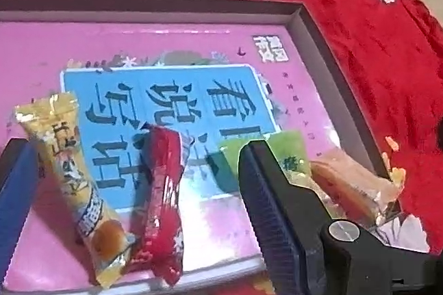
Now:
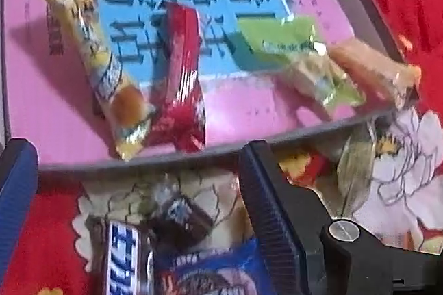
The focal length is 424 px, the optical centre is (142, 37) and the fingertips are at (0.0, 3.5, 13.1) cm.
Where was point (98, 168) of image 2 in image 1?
out of view
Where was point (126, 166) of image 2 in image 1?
out of view
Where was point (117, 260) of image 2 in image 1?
out of view
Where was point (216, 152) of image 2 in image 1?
[192, 284]
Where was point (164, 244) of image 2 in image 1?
out of view
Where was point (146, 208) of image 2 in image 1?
out of view
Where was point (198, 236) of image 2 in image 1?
out of view
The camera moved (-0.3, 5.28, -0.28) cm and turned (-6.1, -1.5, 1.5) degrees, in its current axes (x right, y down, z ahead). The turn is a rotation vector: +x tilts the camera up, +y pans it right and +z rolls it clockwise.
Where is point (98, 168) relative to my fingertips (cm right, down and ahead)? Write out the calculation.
In image 1: out of view, so can't triangulate
Depth ≈ 20.6 cm
Right of the camera ≈ -2.2 cm
Down from the camera ≈ 6.6 cm
From the fingertips = (right, down, depth) - fingertips = (-2.2, 6.6, 20.6) - (0.0, 3.5, 13.1) = (-2.2, 3.1, 7.5) cm
Between the fingers? no
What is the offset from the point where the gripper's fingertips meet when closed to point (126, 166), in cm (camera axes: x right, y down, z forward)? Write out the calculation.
In image 1: out of view, so can't triangulate
Depth ≈ 20.8 cm
Right of the camera ≈ -0.8 cm
Down from the camera ≈ 6.5 cm
From the fingertips = (right, down, depth) - fingertips = (-0.8, 6.5, 20.8) - (0.0, 3.5, 13.1) = (-0.8, 3.0, 7.7) cm
Between the fingers? no
